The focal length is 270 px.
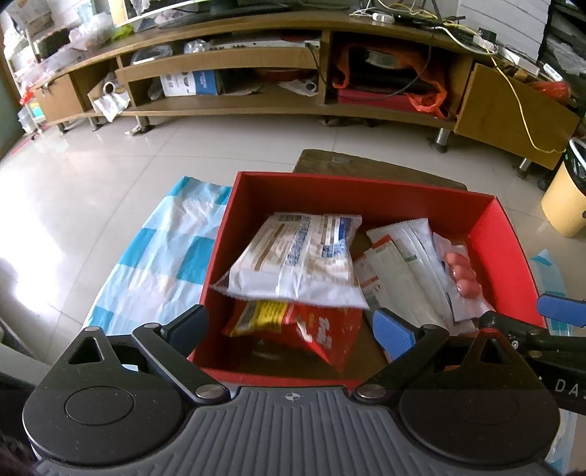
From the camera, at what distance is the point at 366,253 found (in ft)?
0.83

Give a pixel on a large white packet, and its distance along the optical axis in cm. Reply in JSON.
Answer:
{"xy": [297, 256], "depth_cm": 18.7}

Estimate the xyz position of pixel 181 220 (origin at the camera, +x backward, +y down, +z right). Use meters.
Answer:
(-0.294, -0.030, -0.125)

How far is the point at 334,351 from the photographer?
164 millimetres

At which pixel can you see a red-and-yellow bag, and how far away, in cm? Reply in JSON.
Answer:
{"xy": [300, 330], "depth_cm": 16.6}

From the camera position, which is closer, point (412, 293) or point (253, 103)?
point (412, 293)

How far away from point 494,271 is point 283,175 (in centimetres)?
23.6

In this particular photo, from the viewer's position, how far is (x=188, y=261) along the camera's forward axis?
26.0 cm

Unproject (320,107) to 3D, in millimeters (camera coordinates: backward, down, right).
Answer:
(-690, -387, 82)

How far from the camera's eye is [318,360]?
192 mm

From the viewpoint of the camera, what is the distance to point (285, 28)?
0.52 metres

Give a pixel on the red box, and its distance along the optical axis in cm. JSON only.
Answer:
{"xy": [513, 253], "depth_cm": 19.8}

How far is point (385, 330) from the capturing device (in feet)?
0.38

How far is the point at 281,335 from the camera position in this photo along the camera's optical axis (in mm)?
174

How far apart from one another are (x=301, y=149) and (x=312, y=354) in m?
0.68

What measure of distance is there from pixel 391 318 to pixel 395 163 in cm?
72.0

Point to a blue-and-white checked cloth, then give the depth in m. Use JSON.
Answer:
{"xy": [165, 256], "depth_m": 0.264}

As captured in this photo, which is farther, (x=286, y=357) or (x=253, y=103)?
(x=253, y=103)

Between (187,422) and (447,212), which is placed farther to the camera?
(447,212)

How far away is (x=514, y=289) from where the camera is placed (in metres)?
0.19

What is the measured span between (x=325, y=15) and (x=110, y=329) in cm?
82.5
